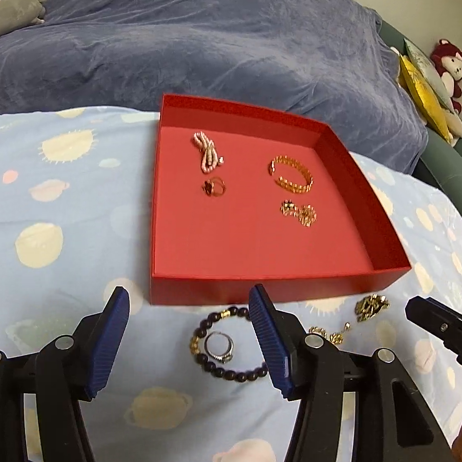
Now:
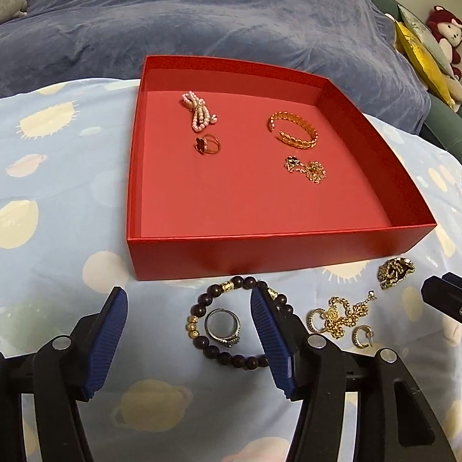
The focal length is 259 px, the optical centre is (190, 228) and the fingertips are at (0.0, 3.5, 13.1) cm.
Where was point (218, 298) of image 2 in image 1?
[216, 323]
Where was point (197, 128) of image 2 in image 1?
[206, 170]
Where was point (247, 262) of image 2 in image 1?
[243, 294]
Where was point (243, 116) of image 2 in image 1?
[247, 159]
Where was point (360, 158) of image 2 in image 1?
[350, 202]
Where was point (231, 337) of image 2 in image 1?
[226, 356]
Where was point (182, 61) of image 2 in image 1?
[196, 102]
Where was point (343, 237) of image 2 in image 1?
[326, 279]
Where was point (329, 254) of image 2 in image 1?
[312, 290]
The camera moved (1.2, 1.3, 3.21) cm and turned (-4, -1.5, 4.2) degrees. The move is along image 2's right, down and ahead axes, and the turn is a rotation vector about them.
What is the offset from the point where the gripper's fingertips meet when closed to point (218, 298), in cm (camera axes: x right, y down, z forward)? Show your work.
Match in image 1: (216, 323)
Lens distortion: too large to triangulate
Estimated depth ≈ 15.4 cm
Right of the camera = (x - centre x) * depth / focal length = (218 - 190) * 15.4 / 259 = 1.7 cm
Down from the camera = (y - centre y) * depth / focal length = (298 - 228) * 15.4 / 259 = 4.2 cm
From the fingertips = (right, down, depth) - fingertips = (1.7, 4.2, 15.4) - (0.0, 3.5, 13.1) = (1.7, 0.7, 2.3) cm
Between the fingers? no
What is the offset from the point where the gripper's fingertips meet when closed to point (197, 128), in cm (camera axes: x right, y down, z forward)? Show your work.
Match in image 1: (206, 170)
Lens distortion: too large to triangulate
Estimated depth ≈ 23.9 cm
Right of the camera ≈ 0.7 cm
Down from the camera ≈ -9.7 cm
From the fingertips = (right, down, depth) - fingertips = (0.7, -9.7, 23.9) - (0.0, 3.5, 13.1) = (0.7, -13.2, 10.8) cm
Between the fingers? no
